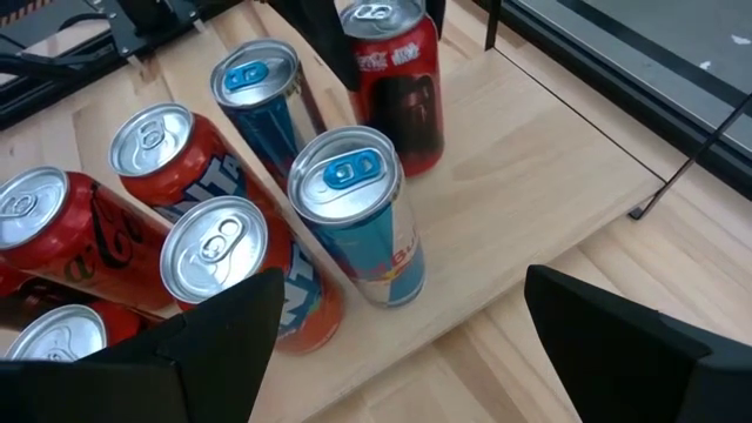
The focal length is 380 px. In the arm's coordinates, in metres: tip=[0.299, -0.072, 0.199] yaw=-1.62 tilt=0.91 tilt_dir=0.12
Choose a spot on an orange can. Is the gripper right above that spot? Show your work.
Orange can: at (226, 244)
Spot straight below the gripper: (443, 378)
Offset right in the image ≈ -0.089 m
Offset up in the image ≈ 0.039 m
Image right, in the arm's axes = (cos(yaw), sin(yaw)) = (cos(-1.62), sin(-1.62)) = (-0.049, -0.999)
Image up, in the arm's axes = (-sin(yaw), cos(yaw)) = (0.999, -0.049)
Move = offset right * image right + offset up * image up = -0.089 * (-0.049, -0.999) + 0.039 * (0.999, -0.049) = (0.043, 0.087) m
Target = tip + move = (0.299, -0.072) + (0.043, 0.087) = (0.342, 0.015) m
Distance to move = sqrt(0.043^2 + 0.087^2) = 0.097 m
Lined up (within 0.02 m)? 0.097 >= 0.02, so no
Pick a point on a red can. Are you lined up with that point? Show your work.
Red can: at (79, 240)
Spot straight below the gripper: (443, 378)
Offset right in the image ≈ -0.194 m
Offset up in the image ≈ 0.058 m
Image right, in the arm's axes = (cos(yaw), sin(yaw)) = (cos(-1.62), sin(-1.62)) = (-0.049, -0.999)
Image up, in the arm's axes = (-sin(yaw), cos(yaw)) = (0.999, -0.049)
Move = offset right * image right + offset up * image up = -0.194 * (-0.049, -0.999) + 0.058 * (0.999, -0.049) = (0.067, 0.191) m
Target = tip + move = (0.299, -0.072) + (0.067, 0.191) = (0.366, 0.119) m
Distance to move = sqrt(0.067^2 + 0.191^2) = 0.202 m
Lined up (within 0.02 m)? 0.202 >= 0.02, so no
